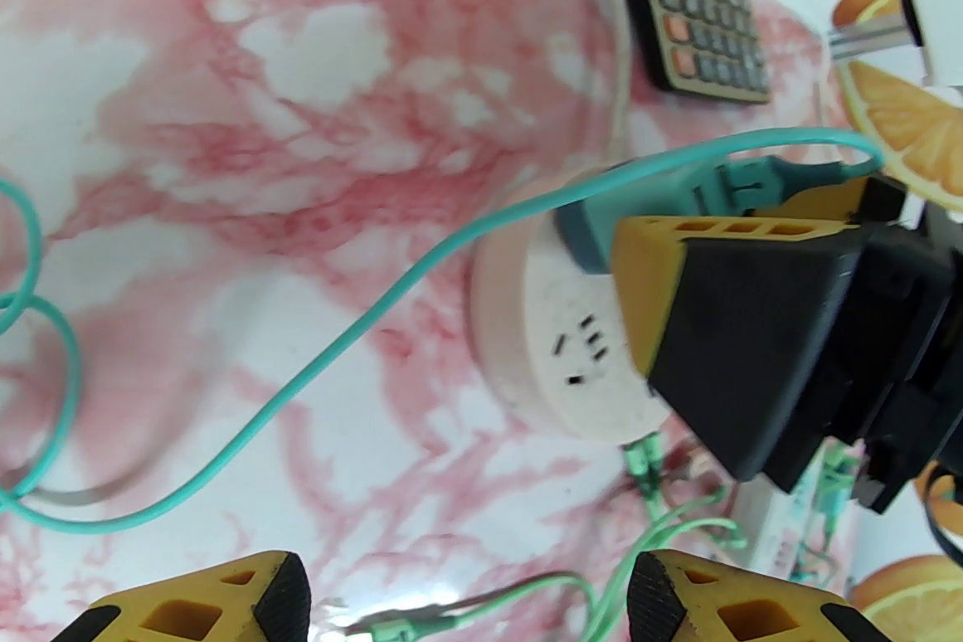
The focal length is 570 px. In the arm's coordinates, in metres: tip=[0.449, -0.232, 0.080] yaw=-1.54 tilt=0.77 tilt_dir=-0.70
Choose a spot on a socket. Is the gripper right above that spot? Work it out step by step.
Socket: pixel (546, 321)
Spot straight below the gripper: (298, 477)
Error right in the picture ≈ 0.068 m
Error up in the picture ≈ 0.046 m
Picture right, in the arm's axes = (cos(yaw), sin(yaw)) = (cos(-1.54), sin(-1.54)) = (0.031, -1.000)
Picture up, in the arm's axes = (-sin(yaw), cos(yaw)) = (1.000, 0.031)
Move = error right × picture right + error up × picture up = 0.068 × (0.031, -1.000) + 0.046 × (1.000, 0.031) = (0.048, -0.067) m
New position = tip + move = (0.449, -0.232) + (0.048, -0.067) = (0.497, -0.299) m
Length of the move = √(0.048² + (-0.067)²) = 0.082 m
Lined up (within 0.02 m)? 0.082 ≥ 0.02, so no
